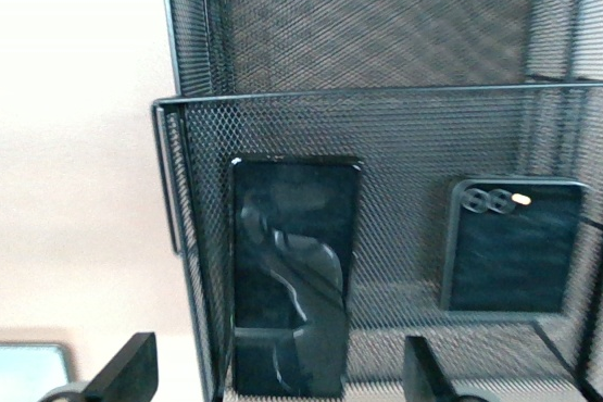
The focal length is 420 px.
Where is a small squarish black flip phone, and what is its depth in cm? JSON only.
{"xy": [515, 245], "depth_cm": 22.9}
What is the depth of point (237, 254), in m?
0.238
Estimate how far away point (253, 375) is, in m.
0.261
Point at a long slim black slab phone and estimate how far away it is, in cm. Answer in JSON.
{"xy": [293, 256], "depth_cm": 23.6}
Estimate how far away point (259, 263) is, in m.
0.238
